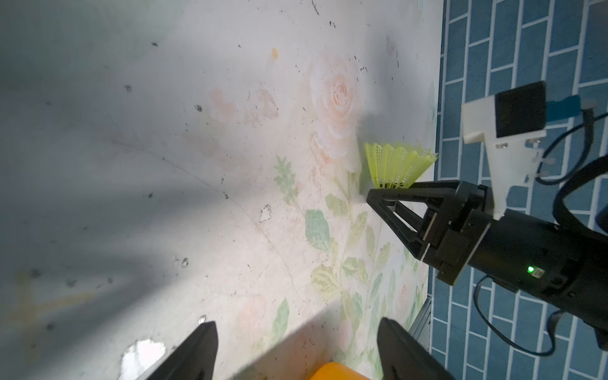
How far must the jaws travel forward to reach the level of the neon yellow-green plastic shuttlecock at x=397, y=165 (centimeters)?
Approximately 14.2cm
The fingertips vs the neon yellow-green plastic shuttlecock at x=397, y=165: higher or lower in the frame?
Lower
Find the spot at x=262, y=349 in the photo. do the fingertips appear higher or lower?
Higher
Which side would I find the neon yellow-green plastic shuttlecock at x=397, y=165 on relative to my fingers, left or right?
Right
